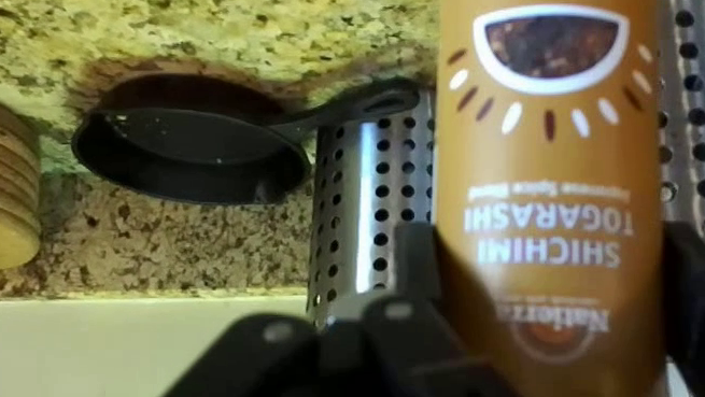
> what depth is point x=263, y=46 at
Roughly 46.8 centimeters
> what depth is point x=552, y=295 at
Roughly 13.7 centimeters
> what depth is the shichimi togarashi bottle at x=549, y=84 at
Roughly 14.6 centimeters
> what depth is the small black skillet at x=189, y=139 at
Roughly 57.4 centimeters
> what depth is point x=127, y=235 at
Roughly 62.8 centimeters
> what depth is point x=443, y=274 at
Roughly 15.1 centimeters
